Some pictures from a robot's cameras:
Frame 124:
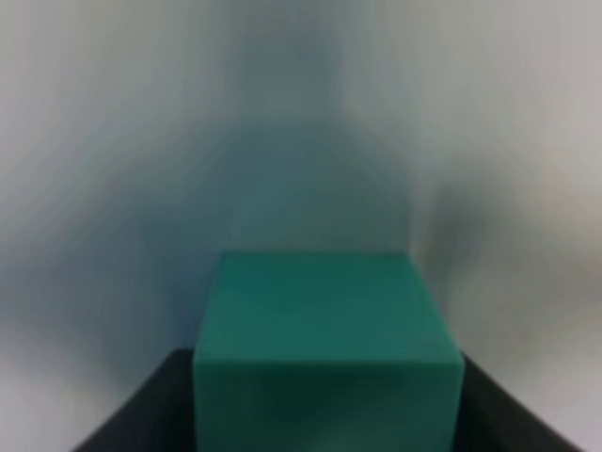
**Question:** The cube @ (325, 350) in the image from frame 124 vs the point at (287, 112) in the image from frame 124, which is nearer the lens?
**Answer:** The cube @ (325, 350) in the image from frame 124.

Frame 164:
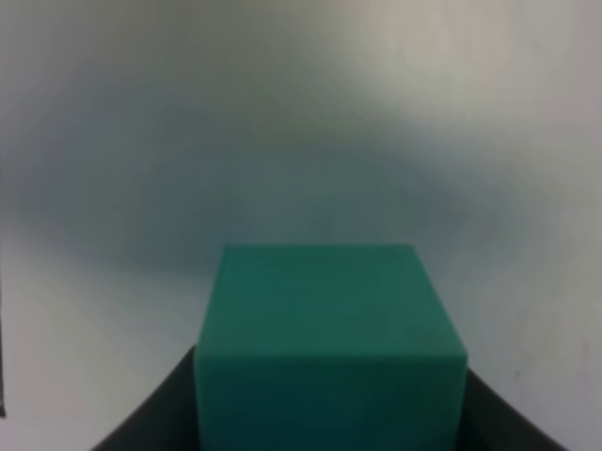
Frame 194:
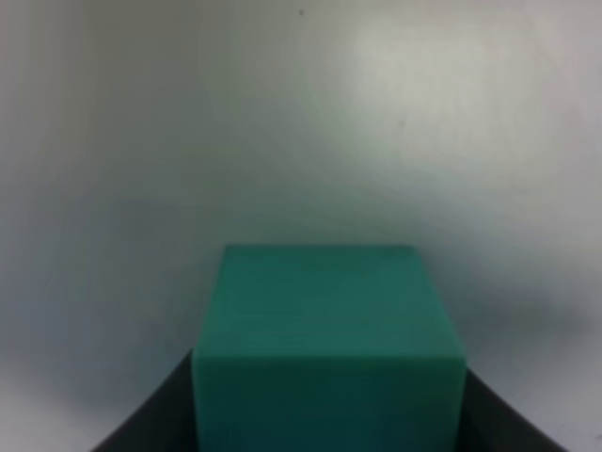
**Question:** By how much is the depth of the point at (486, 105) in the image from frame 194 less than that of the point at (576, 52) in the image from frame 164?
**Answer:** 2.4 cm.

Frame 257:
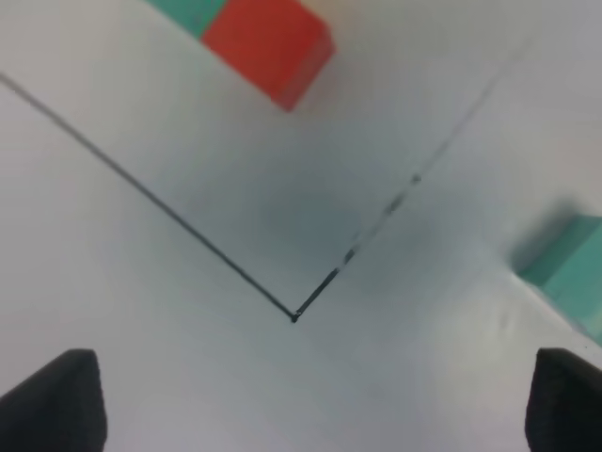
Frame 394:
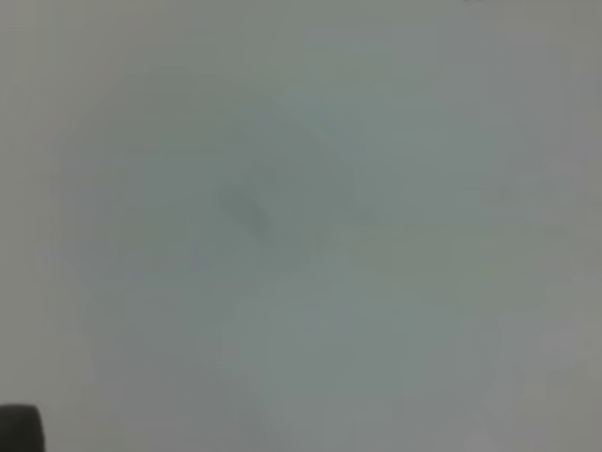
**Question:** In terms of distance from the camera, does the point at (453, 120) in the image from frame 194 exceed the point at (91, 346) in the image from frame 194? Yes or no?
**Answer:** No.

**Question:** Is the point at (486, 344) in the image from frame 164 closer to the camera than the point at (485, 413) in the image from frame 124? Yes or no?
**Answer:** No.

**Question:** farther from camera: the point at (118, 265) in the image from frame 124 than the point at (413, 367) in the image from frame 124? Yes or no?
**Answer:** Yes.

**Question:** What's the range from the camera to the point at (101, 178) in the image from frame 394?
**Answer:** Approximately 42.0 cm.

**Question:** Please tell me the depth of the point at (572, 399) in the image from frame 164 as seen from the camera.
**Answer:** Approximately 18.3 cm.

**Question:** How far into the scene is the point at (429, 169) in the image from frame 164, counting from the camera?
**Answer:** Approximately 15.6 cm.

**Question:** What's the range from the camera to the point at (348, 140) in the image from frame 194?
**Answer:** Approximately 11.8 cm.

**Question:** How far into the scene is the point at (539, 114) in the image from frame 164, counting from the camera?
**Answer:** Approximately 14.6 cm.

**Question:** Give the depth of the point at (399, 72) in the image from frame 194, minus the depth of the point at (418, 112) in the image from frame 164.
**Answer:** -3.5 cm.

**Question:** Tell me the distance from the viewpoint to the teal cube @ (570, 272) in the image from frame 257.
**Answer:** Approximately 25.3 cm.

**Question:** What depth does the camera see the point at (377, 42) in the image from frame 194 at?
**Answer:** Approximately 11.1 cm.

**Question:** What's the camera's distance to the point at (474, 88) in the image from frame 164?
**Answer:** Approximately 14.5 cm.

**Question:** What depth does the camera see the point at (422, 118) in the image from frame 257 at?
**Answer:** Approximately 28.2 cm.

